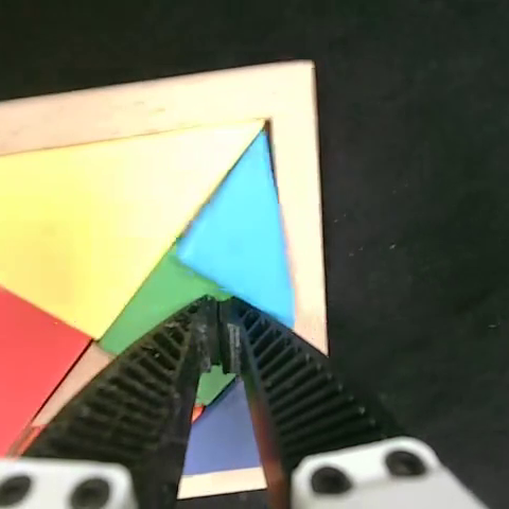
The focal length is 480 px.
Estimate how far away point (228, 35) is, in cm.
10.7
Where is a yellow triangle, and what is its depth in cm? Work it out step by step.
Pixel: (68, 227)
Edge pixels: (86, 146), (111, 321)
Apparent size = sqrt((111 - 86)^2 + (321 - 146)^2) = 177 px
Physical size ≈ 4.5 cm
Distance = focal length * physical size / apparent size = 480 * 4.5 / 177 = 12.2 cm
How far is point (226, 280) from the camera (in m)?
0.121
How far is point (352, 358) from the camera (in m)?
0.143
